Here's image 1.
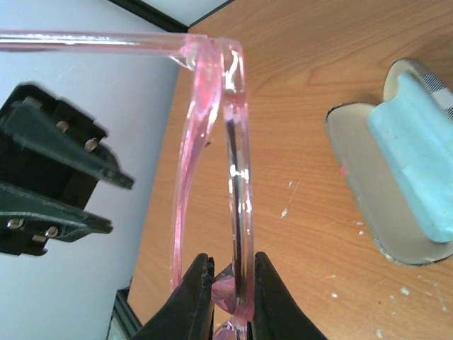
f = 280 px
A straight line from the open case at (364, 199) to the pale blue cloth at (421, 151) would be sixty-three millimetres long.
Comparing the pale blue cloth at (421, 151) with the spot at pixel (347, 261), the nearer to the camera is the pale blue cloth at (421, 151).
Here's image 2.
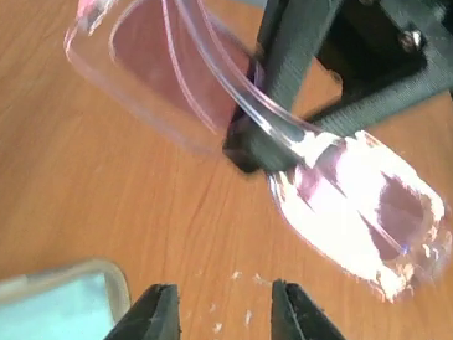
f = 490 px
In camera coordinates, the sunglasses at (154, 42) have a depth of one hundred forty-one millimetres.
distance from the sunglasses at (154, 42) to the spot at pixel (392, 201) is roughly ninety-three millimetres
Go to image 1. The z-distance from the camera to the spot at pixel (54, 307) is six hundred sixty millimetres.
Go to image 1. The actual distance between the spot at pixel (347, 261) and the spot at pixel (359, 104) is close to one hundred fifty-nine millimetres.
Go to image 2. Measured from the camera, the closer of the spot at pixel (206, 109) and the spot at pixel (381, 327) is the spot at pixel (206, 109).
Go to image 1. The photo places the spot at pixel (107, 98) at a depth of six hundred seventy-eight millimetres.
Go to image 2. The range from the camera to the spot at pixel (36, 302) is two hundred ninety-two millimetres.
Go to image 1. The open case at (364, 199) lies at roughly two hundred thirty-three millimetres from the camera.
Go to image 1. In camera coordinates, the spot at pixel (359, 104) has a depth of two hundred seventy-eight millimetres.
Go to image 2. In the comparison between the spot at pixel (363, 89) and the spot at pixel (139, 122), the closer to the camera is the spot at pixel (363, 89).
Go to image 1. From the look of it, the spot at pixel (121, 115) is seven hundred one millimetres from the camera.
